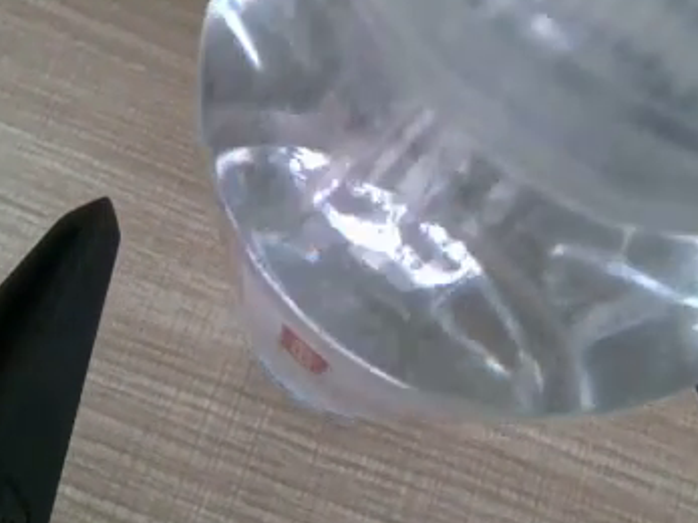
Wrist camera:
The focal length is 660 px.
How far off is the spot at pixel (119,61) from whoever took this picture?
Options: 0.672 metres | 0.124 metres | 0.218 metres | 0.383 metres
0.218 metres
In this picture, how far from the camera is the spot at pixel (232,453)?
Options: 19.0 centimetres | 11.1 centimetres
19.0 centimetres
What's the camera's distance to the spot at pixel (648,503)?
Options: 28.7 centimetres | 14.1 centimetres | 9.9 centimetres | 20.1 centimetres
20.1 centimetres
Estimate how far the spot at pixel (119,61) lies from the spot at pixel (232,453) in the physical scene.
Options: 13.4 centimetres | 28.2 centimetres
13.4 centimetres
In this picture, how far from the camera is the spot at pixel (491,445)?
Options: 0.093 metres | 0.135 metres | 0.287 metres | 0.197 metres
0.197 metres
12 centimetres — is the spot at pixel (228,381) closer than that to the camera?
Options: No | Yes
No
